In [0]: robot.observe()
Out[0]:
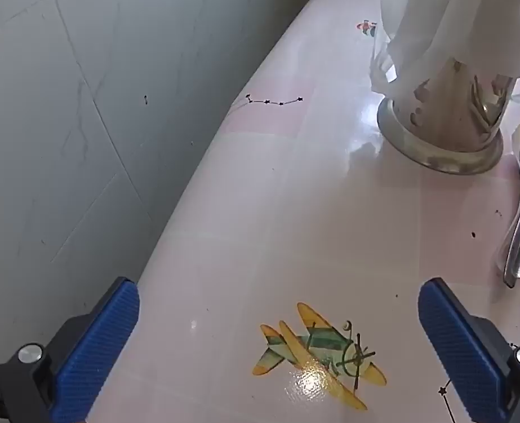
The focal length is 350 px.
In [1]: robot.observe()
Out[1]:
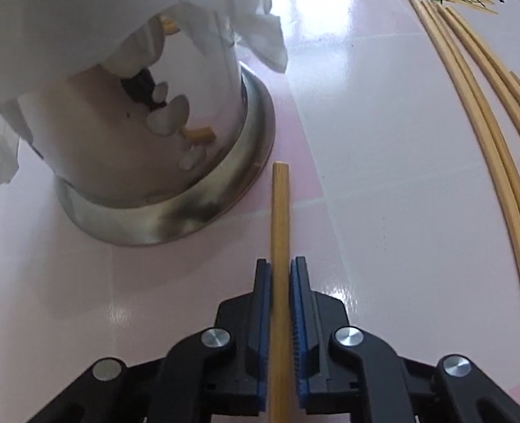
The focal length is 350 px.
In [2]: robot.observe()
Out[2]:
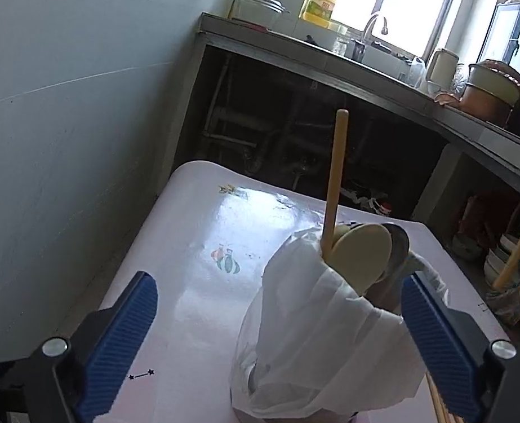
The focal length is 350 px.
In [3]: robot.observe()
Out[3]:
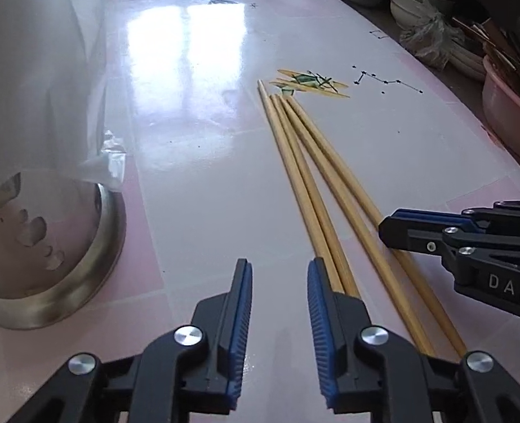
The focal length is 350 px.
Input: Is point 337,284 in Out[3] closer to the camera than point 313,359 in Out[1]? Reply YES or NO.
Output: NO
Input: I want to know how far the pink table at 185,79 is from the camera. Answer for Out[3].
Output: about 27.5 cm
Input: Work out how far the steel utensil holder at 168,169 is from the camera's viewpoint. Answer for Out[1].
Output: about 12.2 cm
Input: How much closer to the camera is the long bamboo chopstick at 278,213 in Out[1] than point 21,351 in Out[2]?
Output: 39.8 cm
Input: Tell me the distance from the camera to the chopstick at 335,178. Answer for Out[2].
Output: about 20.7 cm
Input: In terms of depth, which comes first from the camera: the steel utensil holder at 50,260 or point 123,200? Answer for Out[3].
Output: the steel utensil holder at 50,260
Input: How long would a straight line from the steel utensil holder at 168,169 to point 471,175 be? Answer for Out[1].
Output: about 13.3 cm
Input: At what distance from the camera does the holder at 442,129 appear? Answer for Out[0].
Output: about 22.6 cm
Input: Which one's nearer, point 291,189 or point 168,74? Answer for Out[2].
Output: point 168,74
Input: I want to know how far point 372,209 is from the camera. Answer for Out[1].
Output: about 13.9 cm
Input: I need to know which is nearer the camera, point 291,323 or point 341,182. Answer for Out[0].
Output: point 291,323
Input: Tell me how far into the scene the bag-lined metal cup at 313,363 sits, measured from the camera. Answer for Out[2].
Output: about 17.8 cm
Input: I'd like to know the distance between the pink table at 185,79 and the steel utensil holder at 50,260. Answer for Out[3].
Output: about 19.6 cm
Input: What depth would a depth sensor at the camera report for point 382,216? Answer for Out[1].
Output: about 13.8 cm
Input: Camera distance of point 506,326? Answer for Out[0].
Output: about 16.2 cm
